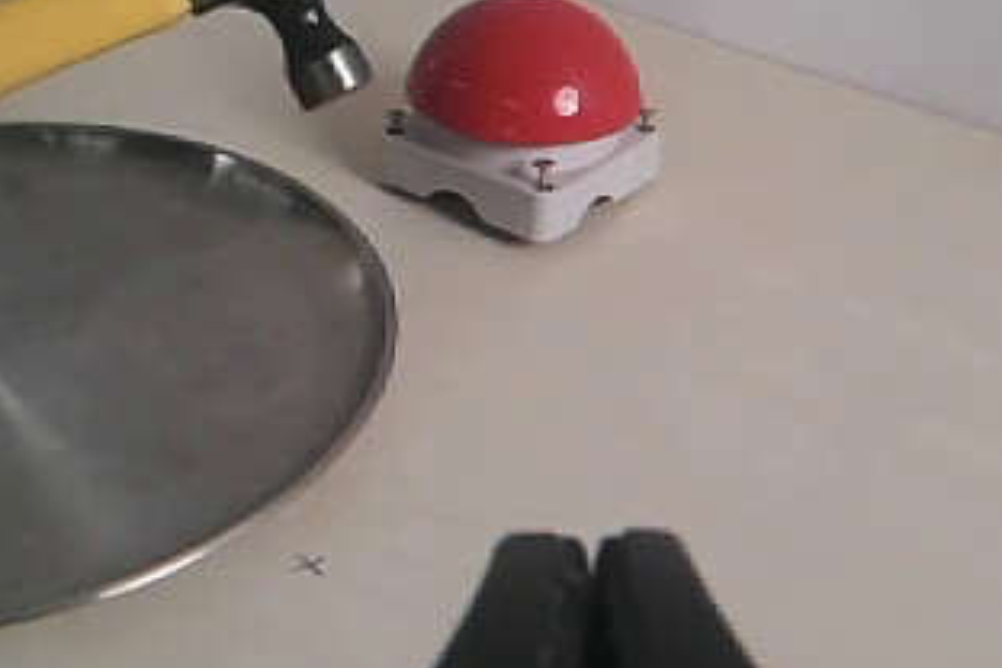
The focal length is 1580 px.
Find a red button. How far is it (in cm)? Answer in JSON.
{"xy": [528, 69], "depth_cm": 58.3}
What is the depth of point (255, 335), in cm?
53.0
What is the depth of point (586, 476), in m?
0.488
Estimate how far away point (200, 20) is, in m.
0.754
